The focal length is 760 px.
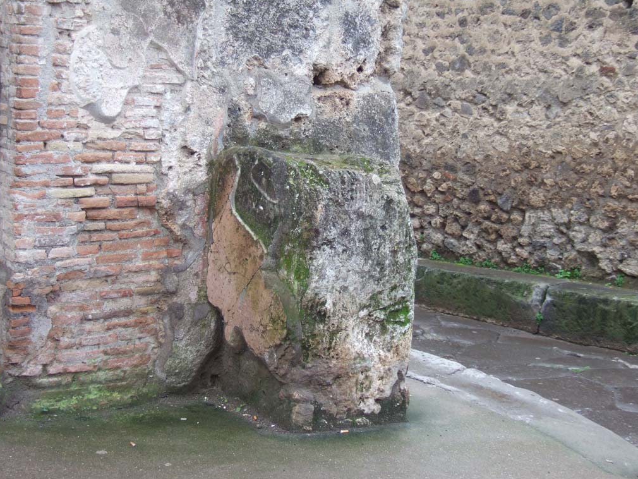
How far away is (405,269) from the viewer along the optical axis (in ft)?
10.2

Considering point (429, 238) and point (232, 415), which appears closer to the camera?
point (232, 415)

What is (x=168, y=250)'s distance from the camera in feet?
10.8

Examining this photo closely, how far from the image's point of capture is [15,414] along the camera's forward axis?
2999 millimetres

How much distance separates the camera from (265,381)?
124 inches

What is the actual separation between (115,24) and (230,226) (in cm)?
92

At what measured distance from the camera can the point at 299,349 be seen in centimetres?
291

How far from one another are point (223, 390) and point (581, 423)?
1637mm

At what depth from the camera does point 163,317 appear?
333 cm

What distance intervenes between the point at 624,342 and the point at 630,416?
1.48m

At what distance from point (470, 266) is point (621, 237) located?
4.84ft

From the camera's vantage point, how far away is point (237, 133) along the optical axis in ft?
11.0

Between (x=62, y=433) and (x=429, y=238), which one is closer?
(x=62, y=433)

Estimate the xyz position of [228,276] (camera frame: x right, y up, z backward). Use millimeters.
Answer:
(-381, -156, -3217)

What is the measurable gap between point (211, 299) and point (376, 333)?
0.77m

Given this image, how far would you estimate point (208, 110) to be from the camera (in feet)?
10.7

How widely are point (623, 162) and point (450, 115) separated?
6.07ft

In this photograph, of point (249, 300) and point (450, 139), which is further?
point (450, 139)

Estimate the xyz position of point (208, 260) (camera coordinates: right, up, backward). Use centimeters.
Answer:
(-49, -9, -336)

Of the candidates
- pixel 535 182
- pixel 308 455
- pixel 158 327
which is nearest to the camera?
pixel 308 455

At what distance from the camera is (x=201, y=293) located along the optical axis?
3.38m

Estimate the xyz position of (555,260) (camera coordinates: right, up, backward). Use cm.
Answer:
(207, -18, -667)

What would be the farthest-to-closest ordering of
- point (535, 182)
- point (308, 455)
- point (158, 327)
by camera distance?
point (535, 182)
point (158, 327)
point (308, 455)
